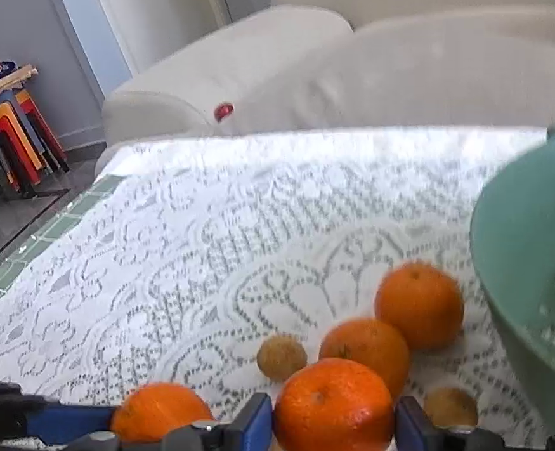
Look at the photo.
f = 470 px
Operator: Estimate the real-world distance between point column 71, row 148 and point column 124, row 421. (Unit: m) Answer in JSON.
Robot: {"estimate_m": 2.820}
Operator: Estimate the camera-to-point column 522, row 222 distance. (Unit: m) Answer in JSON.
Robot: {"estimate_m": 0.211}
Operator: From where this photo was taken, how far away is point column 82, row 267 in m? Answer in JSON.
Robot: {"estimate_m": 0.466}
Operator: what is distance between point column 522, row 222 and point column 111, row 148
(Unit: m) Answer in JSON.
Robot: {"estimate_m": 0.869}
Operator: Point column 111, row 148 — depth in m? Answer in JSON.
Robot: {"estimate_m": 0.931}
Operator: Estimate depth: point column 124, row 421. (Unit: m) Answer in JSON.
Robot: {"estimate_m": 0.171}
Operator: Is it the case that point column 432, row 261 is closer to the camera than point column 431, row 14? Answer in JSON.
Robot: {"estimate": true}
